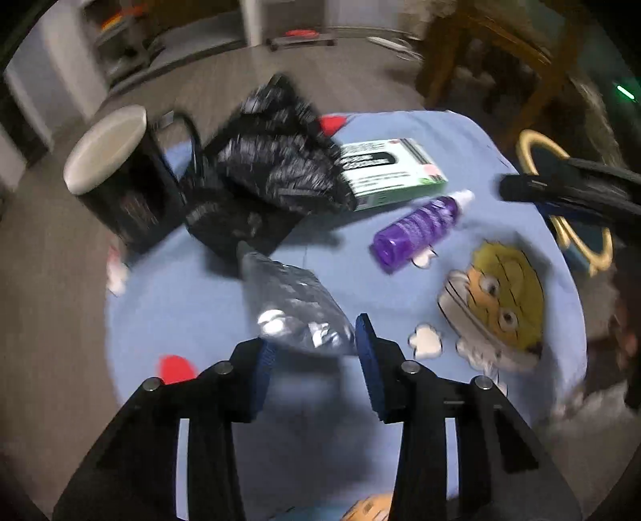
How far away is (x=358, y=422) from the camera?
0.499 ft

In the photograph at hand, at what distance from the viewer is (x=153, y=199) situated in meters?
0.157

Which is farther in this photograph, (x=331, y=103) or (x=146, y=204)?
(x=331, y=103)

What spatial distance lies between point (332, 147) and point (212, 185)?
0.310 ft

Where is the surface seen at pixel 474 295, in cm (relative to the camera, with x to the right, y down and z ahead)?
(14.3, 3.0, 19.0)

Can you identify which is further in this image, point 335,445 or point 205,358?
point 205,358

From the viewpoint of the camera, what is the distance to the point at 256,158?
0.158m

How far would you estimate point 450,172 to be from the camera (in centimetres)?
23.9

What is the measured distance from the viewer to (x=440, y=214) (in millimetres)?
188

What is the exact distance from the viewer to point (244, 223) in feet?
0.525

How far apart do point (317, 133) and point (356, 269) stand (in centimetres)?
11.5

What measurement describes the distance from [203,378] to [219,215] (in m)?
0.108

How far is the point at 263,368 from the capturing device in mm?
86

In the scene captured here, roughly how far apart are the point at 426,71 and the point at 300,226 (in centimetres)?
86.2

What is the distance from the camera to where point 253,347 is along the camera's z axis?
0.302 ft

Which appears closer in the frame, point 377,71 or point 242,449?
point 242,449

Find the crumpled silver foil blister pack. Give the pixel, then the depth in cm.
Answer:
[297,311], 11.3 cm

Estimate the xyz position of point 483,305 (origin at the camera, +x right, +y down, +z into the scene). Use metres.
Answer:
(0.151, 0.039, 0.186)
